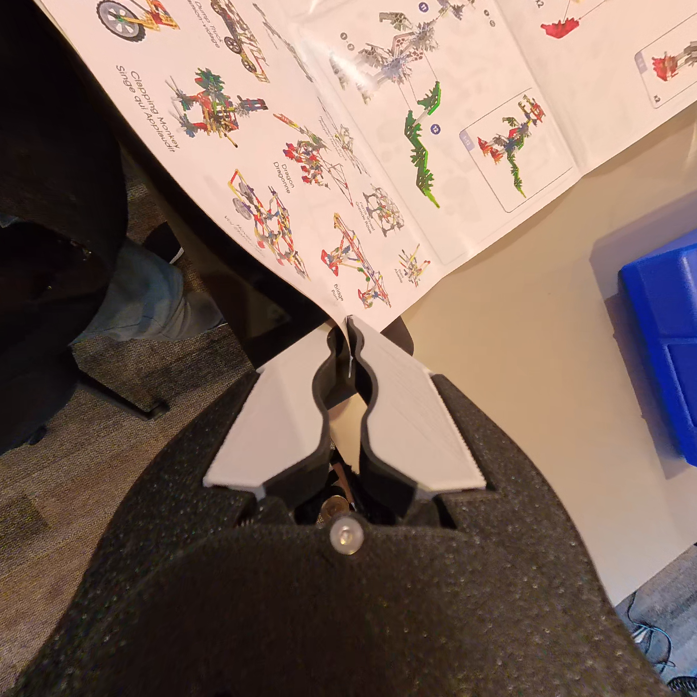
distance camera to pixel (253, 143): 13 cm
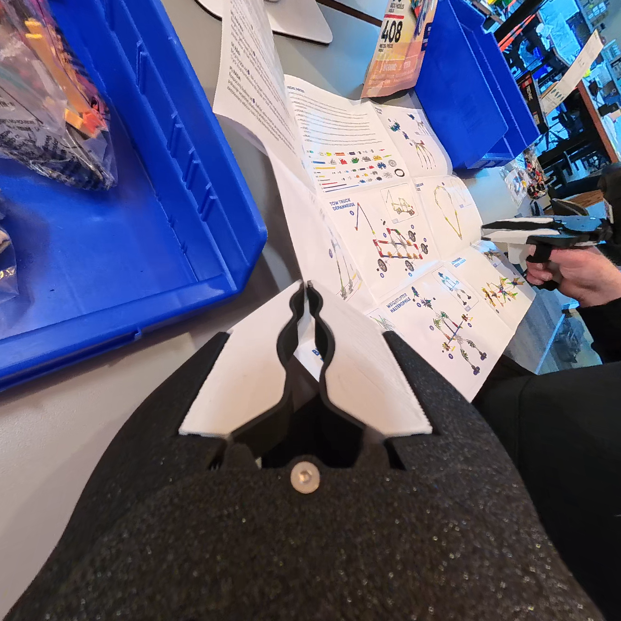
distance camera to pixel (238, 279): 17 cm
